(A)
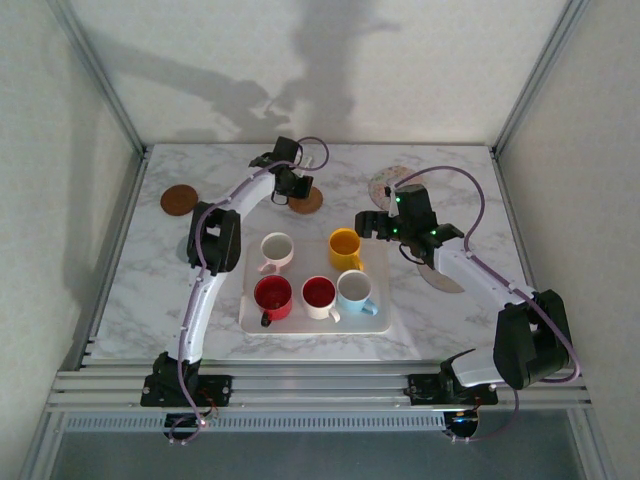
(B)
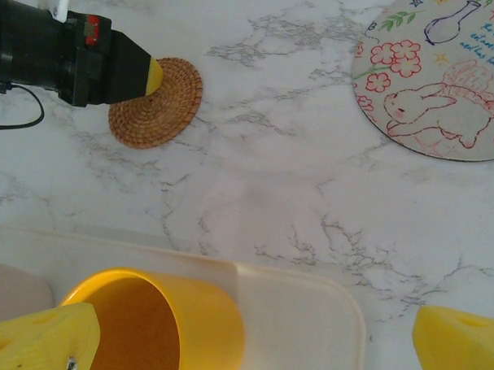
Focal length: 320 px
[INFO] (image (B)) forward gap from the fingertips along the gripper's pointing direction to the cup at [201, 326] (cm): 4.8
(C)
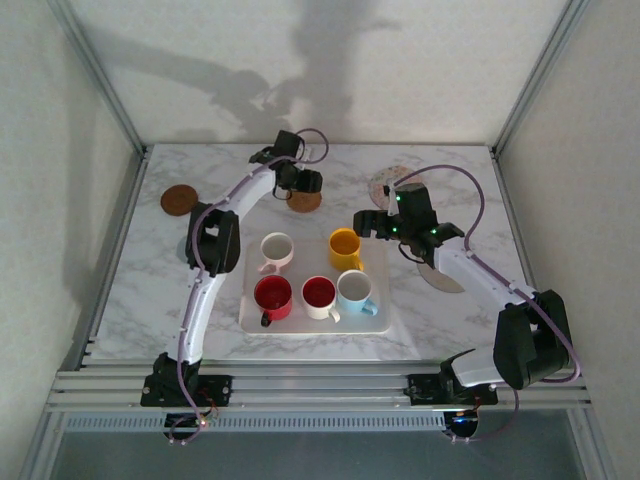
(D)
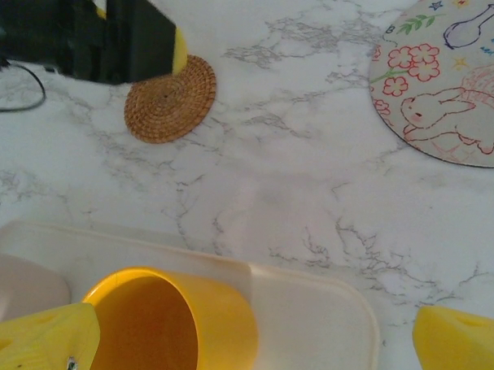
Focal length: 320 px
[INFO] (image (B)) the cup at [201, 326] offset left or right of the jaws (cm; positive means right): -2.7
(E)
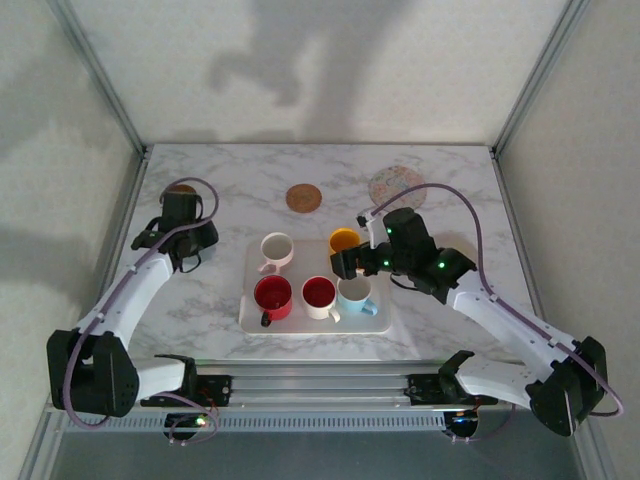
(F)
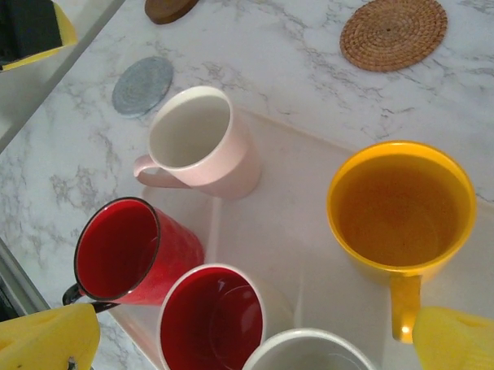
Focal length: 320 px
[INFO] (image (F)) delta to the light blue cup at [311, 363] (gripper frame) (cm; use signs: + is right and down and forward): 4.3, 14.9, 10.3
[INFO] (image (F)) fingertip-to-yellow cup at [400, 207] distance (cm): 21.6
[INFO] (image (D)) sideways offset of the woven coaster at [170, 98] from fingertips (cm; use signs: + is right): -9.0
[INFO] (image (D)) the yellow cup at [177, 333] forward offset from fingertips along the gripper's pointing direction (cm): 10.5
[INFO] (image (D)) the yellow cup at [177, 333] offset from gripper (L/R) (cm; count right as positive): -5.9
